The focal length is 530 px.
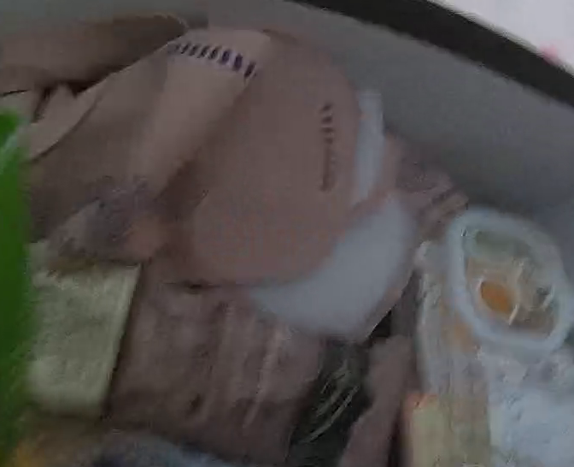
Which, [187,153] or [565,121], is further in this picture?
[565,121]

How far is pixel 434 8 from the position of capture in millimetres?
149

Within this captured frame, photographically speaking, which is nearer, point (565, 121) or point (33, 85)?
point (33, 85)

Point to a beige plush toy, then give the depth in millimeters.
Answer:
(233, 177), 149 millimeters

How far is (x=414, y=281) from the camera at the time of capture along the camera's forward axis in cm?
17.4

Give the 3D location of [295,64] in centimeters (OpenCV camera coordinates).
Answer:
(0.1, -5.2, 15.4)

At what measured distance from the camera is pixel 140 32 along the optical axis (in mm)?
143

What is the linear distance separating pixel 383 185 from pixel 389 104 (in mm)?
33

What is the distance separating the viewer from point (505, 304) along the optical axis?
19.1cm

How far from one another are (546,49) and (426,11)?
0.796ft

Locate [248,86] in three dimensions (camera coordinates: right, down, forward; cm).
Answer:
(-1.2, -4.2, 14.6)

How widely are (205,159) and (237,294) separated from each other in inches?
1.53

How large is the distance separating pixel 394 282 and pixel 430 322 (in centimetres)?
2.0

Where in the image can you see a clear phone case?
[515,339]

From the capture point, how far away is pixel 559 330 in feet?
0.655

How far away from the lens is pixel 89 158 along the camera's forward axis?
13.6 cm

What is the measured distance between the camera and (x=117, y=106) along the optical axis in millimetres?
140

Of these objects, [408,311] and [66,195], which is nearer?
[66,195]

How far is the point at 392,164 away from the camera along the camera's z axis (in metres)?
0.179
